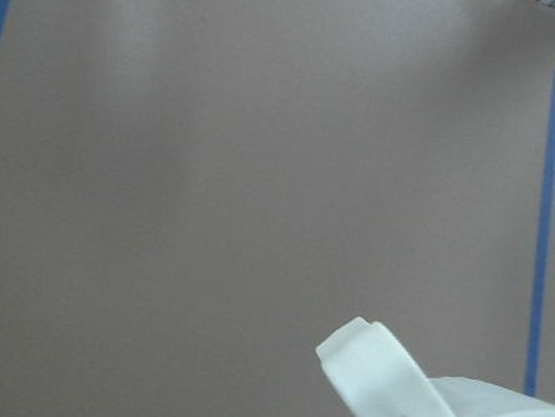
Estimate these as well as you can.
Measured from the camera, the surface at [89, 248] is 16 inches away.
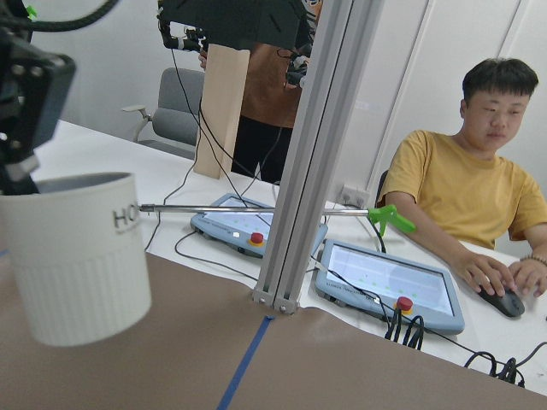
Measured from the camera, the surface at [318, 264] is 34 inches away.
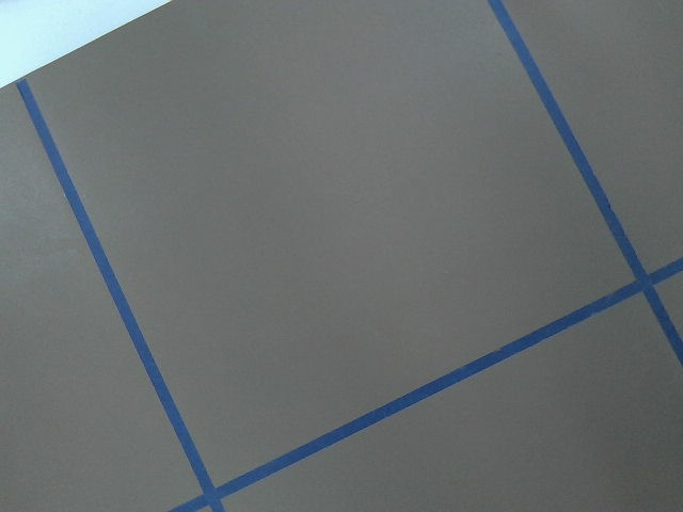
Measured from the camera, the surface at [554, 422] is 16 inches away.
